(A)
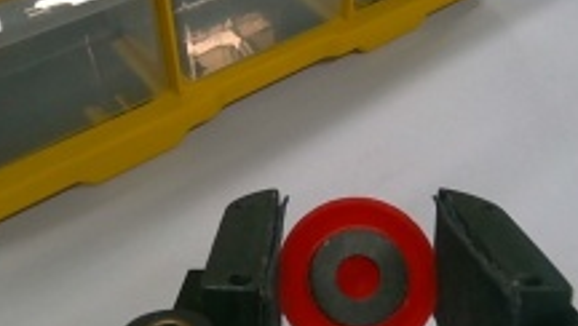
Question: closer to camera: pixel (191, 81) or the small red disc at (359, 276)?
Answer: The small red disc at (359, 276) is in front.

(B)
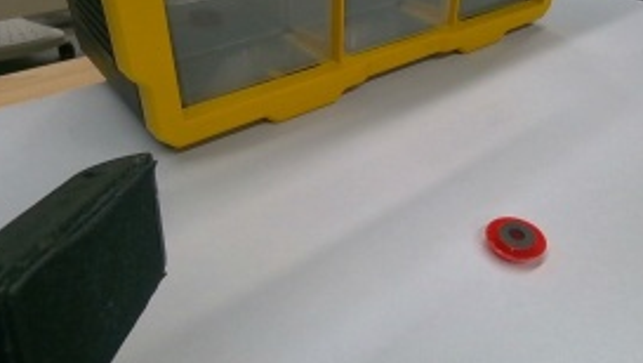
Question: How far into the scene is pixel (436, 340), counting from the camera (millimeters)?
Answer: Maybe 212 millimetres.

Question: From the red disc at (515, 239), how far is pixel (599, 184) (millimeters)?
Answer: Best guess: 85 millimetres.

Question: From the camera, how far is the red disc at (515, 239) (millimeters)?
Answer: 248 millimetres.

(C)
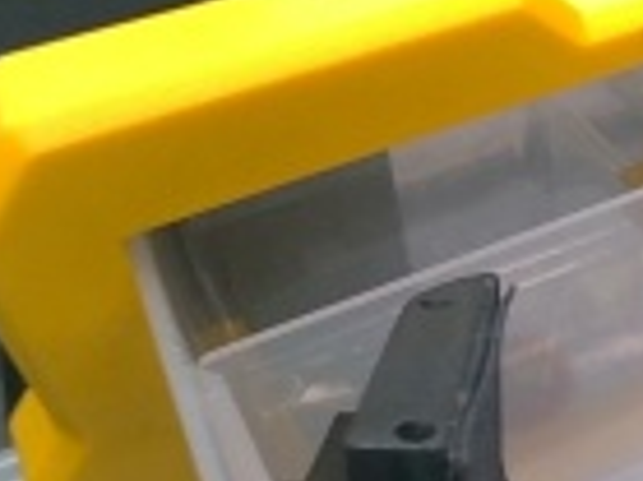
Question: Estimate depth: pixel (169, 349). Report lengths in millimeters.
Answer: Estimated at 115 millimetres.

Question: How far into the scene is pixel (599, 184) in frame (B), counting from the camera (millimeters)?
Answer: Roughly 291 millimetres from the viewpoint.

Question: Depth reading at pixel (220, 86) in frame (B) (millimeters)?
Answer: It's about 314 millimetres away.

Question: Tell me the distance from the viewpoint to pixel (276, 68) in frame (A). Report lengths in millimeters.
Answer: Somewhere near 343 millimetres.

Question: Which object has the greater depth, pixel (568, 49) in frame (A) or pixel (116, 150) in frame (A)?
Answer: That would be pixel (568, 49) in frame (A).

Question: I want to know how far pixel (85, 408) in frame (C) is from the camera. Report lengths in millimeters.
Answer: That's 133 millimetres.

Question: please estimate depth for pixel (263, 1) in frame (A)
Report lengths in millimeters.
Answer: I'd estimate 321 millimetres.

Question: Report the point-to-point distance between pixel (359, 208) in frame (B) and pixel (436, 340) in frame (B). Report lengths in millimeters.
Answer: It comes to 85 millimetres.

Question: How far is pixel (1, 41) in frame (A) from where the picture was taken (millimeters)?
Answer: About 223 millimetres.

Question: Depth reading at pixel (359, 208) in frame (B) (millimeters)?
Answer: Close to 275 millimetres.

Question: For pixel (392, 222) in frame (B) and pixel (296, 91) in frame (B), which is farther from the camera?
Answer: Pixel (296, 91) in frame (B) is further away.

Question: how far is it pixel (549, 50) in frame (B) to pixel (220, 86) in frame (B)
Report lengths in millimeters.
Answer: I'd say 298 millimetres.

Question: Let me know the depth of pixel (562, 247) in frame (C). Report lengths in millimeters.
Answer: Depth: 126 millimetres.

